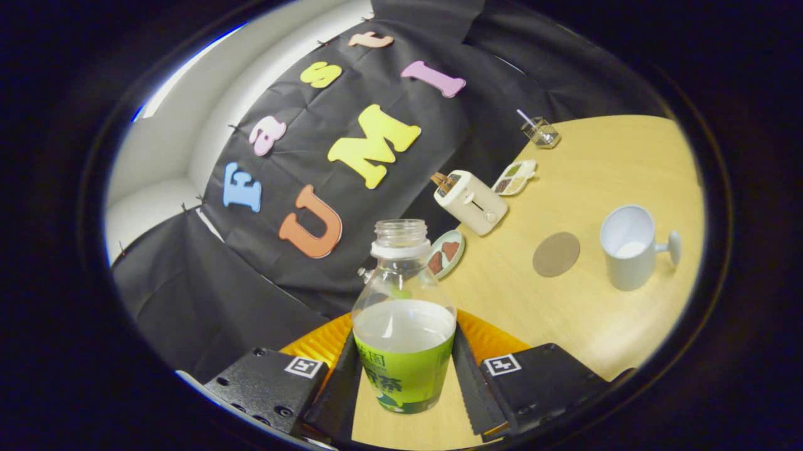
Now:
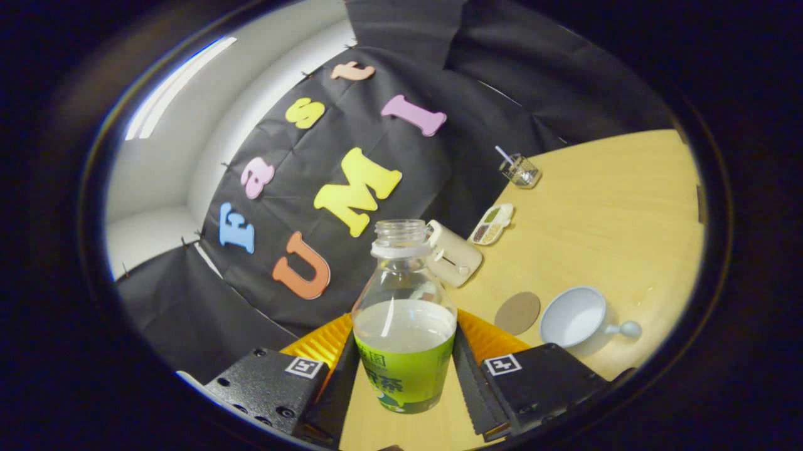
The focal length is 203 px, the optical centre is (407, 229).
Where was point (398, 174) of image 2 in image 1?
[417, 129]
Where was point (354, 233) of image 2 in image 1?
[369, 185]
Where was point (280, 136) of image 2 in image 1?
[293, 95]
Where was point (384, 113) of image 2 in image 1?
[403, 75]
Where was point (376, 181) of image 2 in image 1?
[394, 135]
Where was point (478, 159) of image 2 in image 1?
[496, 122]
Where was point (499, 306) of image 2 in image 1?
[535, 247]
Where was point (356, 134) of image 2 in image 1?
[374, 93]
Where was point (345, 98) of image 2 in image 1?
[363, 62]
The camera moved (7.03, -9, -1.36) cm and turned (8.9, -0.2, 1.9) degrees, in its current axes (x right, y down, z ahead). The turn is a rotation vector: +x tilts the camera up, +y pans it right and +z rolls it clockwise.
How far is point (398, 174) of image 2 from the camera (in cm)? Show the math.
In image 1: (417, 129)
Lens distortion: too large to triangulate
Estimated depth ~ 80.0 cm
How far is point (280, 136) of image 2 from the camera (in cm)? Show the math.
In image 1: (293, 95)
Lens distortion: too large to triangulate
Estimated depth ~ 81.7 cm
